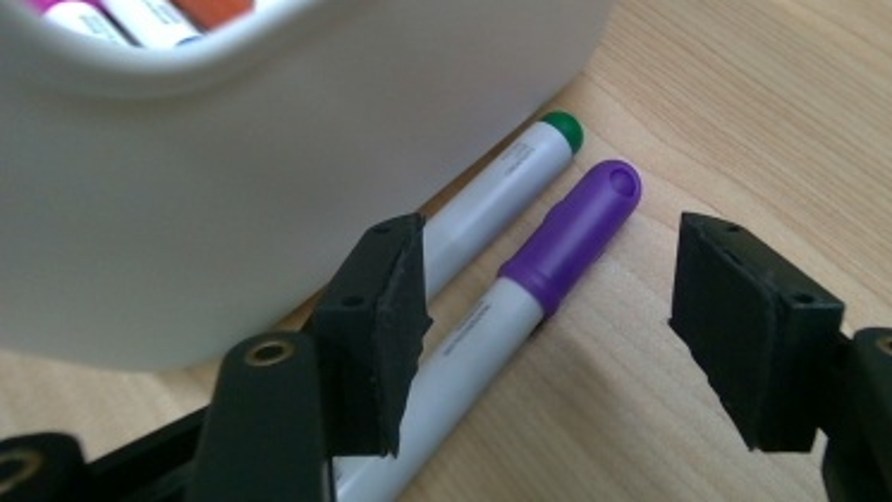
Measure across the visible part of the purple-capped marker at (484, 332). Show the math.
True span ≈ 1.3 cm
Endpoints: (467, 318), (511, 355)
Span in the image = √((511 − 467)² + (355 − 318)²) = 57 px
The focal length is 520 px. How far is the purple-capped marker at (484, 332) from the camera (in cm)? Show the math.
Distance = focal length × true span / span in the image = 520 × 1.3 / 57 = 11.9 cm
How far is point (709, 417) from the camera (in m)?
0.124
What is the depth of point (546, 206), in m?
0.147
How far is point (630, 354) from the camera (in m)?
0.130
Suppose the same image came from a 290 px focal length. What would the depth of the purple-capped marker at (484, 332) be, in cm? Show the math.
Distance = focal length × true span / span in the image = 290 × 1.3 / 57 = 6.6 cm
